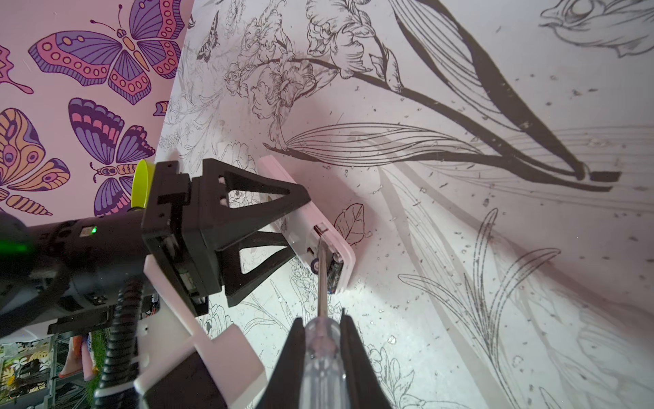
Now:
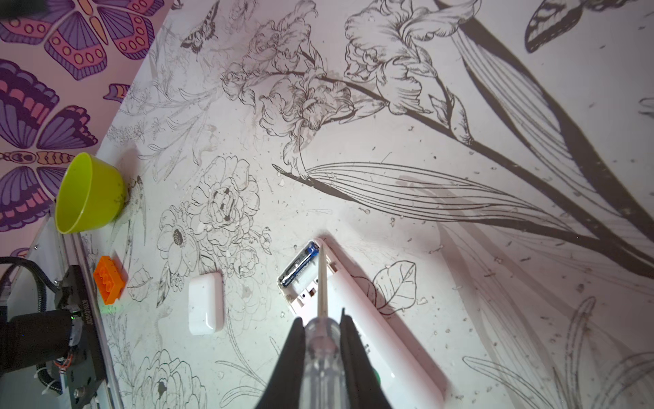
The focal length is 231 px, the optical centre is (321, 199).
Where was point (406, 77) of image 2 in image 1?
[352, 42]
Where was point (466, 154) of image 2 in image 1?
[398, 102]
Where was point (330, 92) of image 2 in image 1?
[298, 71]
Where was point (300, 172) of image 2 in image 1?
[281, 145]
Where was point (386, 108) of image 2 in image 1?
[338, 75]
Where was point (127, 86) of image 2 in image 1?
[167, 102]
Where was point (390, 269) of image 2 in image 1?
[345, 212]
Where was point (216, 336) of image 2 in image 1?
hidden
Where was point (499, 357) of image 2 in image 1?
[424, 271]
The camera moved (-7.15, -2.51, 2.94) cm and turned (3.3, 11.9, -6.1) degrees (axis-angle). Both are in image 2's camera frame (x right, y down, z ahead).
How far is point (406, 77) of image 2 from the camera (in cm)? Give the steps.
Match in image 1: (352, 42)
Lens distortion: small, but non-square pixels can throw off triangulation
Estimated depth ≈ 18.6 cm
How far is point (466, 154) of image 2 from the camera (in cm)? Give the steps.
Match in image 1: (398, 102)
Lens distortion: small
With the camera's turn undone = (398, 102) rotated by (-3.3, -11.9, 6.1) degrees = (355, 127)
Disparity in x = 355 − 466 = -111 px
Pixels from centre = 355 − 321 = 34 px
Depth = (focal length × move right − pixels from centre × move ahead) ÷ disparity = (231 × (-7.15) − 34 × 2.94) ÷ (-111) = (-1651.65 − 99.96) ÷ (-111) = -1751.61 ÷ (-111) = 15.8 cm
